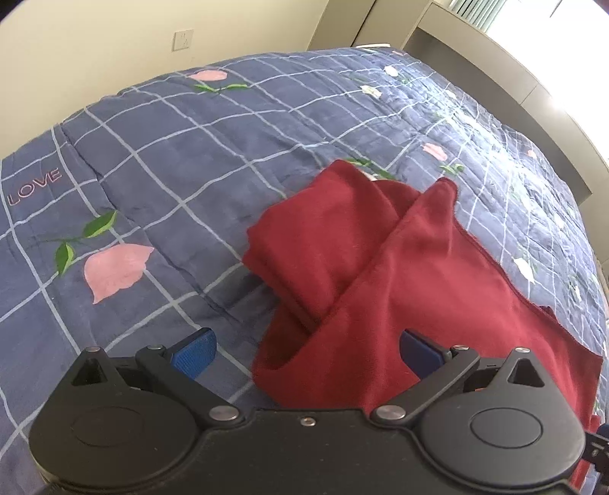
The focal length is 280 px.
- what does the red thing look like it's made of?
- soft fabric
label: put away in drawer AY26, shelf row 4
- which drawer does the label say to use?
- drawer AY26
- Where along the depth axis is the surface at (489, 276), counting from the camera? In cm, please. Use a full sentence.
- The distance between the lens and the surface at (489, 276) is 26.8cm.
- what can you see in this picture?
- a crumpled red cloth item, a blue-grey bedspread with white lines and pink petals, a black gripper, a cream wall with an outlet plate, and a bright window.
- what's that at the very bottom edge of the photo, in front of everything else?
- it's a black gripper with two jaws that have blue pads on them.
